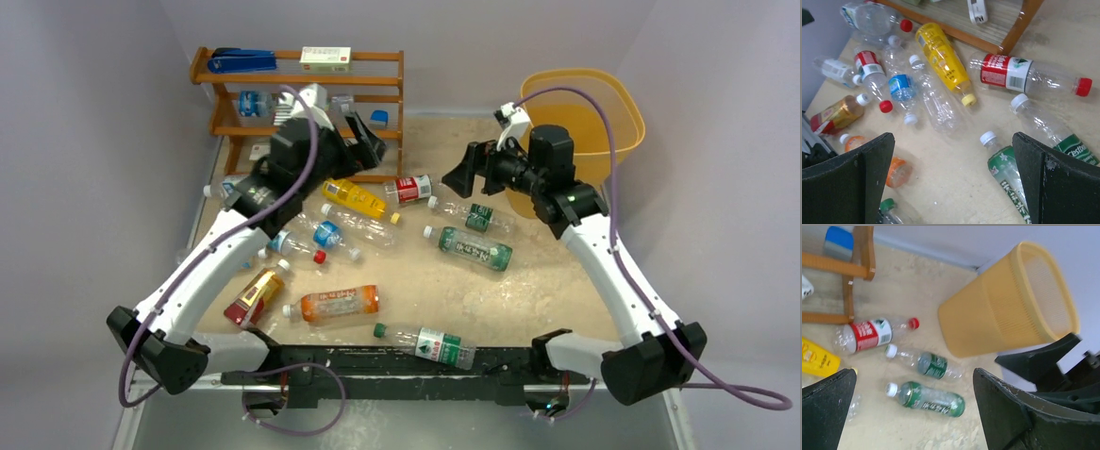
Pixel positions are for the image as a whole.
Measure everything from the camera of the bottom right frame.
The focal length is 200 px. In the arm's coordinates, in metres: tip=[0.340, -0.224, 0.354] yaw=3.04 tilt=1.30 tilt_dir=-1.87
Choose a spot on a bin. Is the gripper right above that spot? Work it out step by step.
Bin: at (1003, 310)
Where the gripper would land: (822, 403)
Gap right in the picture: about 0.302 m
Gap up in the picture: about 0.206 m
Picture right, in the arm's axes = (cos(yaw), sin(yaw)) = (cos(3.04), sin(3.04)) = (-0.995, 0.101)
Picture up, in the arm's axes = (-sin(yaw), cos(yaw)) = (-0.101, -0.995)
Move = gap right * picture right + gap up * picture up = 0.302 * (-0.995, 0.101) + 0.206 * (-0.101, -0.995) = (-0.321, -0.174) m
New position = tip + move = (0.340, -0.224) + (-0.321, -0.174) = (0.019, -0.398) m
Length of the move = sqrt((-0.321)^2 + (-0.174)^2) = 0.365 m
Lined up (within 0.02 m)? 0.365 >= 0.02, so no
